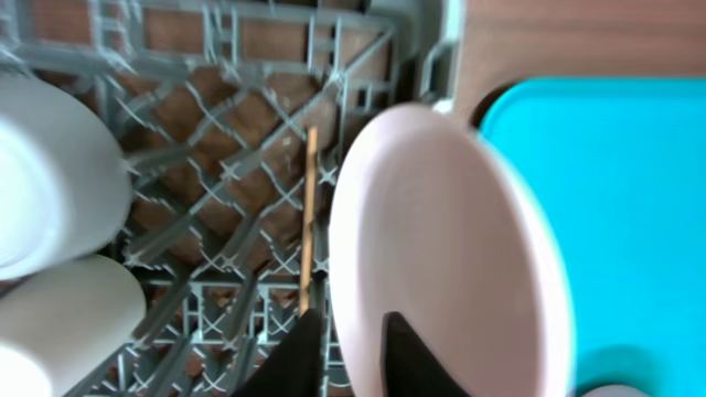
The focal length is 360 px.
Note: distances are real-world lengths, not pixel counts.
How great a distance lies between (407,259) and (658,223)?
0.28 m

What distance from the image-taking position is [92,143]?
0.20 meters

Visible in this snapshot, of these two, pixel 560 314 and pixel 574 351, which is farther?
pixel 574 351

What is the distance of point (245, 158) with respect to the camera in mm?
273

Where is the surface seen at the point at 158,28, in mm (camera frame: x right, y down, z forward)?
(-138, -121, 251)

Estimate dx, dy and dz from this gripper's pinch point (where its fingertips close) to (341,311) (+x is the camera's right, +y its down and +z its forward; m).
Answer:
(-0.008, 0.048, 0.165)

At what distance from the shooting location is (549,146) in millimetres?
303

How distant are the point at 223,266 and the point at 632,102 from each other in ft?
1.20

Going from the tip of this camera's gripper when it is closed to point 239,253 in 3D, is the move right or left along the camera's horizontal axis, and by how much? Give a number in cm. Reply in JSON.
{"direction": "left", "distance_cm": 7.6}

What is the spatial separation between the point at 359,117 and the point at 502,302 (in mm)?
184

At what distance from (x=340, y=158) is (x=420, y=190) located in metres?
0.10

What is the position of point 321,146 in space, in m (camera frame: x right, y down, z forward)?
(-0.025, -0.041, 0.279)

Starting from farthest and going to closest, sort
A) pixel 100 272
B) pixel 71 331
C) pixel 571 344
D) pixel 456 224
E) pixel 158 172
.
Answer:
pixel 571 344, pixel 158 172, pixel 100 272, pixel 71 331, pixel 456 224

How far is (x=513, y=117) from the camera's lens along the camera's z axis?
29.4 cm

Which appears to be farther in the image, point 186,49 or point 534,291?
point 186,49

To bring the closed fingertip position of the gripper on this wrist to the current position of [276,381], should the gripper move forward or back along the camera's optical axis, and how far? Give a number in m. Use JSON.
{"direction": "back", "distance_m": 0.036}

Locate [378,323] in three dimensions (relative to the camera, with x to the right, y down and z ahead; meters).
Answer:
(0.017, 0.083, 0.240)

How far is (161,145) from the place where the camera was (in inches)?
10.33

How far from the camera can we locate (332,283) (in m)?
0.27

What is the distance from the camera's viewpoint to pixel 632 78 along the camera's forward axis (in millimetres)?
289

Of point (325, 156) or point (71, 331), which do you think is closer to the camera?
point (71, 331)

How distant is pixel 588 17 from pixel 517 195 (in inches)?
10.29

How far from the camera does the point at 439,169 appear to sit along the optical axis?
16.7cm

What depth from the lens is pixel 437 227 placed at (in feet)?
0.58

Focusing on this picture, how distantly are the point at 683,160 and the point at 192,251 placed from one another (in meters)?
0.43

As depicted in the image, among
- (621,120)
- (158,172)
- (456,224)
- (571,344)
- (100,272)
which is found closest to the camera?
(456,224)

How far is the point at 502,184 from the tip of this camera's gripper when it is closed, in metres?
0.07
